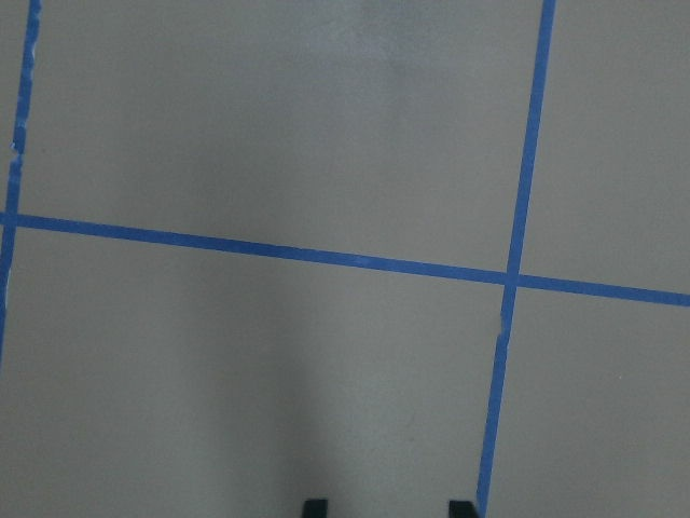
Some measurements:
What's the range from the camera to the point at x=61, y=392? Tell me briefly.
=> 39.9 centimeters.
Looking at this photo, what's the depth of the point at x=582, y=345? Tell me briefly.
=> Estimated at 40.2 centimeters.
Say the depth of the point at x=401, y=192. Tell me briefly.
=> About 39.7 centimeters.
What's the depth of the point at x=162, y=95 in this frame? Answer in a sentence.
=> It's about 39.2 centimeters away.
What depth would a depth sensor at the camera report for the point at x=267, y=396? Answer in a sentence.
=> I'd say 40.1 centimeters.
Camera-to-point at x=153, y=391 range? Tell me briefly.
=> Maybe 40.0 centimeters.
